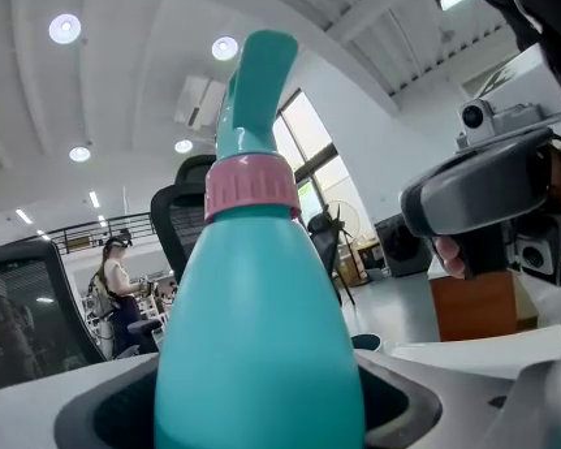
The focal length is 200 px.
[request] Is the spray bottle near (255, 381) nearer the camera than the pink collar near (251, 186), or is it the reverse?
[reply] The spray bottle is in front.
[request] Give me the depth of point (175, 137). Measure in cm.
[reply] It's roughly 485.5 cm from the lens.
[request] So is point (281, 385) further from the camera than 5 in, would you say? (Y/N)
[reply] N
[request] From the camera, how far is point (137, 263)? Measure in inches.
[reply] The camera is 169.9 in from point (137, 263).
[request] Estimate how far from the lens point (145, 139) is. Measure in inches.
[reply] That's 172.9 in.
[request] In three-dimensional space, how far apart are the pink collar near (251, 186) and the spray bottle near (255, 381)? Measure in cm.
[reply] Roughly 8.0 cm.
